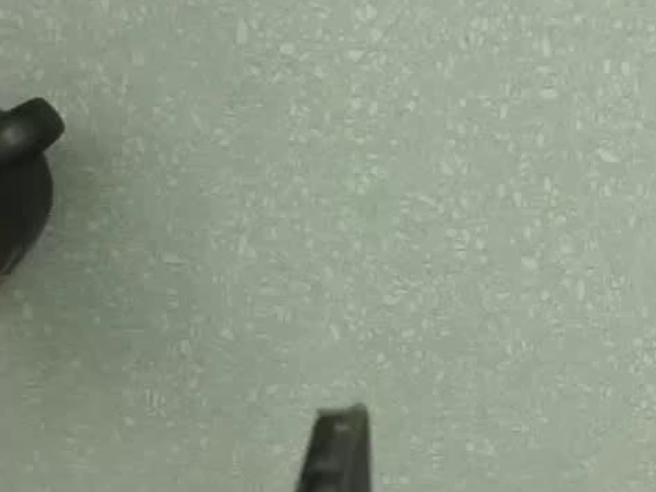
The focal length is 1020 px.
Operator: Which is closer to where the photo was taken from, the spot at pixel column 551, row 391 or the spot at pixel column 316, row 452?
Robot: The spot at pixel column 316, row 452 is nearer the lens.
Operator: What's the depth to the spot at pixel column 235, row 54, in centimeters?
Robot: I'd say 43.4 centimetres.
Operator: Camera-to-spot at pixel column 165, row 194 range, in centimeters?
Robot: Its depth is about 45.8 centimetres.
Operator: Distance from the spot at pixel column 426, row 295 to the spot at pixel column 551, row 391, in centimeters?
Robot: My estimate is 7.2 centimetres.
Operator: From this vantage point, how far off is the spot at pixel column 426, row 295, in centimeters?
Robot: About 44.9 centimetres.
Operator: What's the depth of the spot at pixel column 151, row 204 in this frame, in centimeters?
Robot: It's about 46.1 centimetres away.
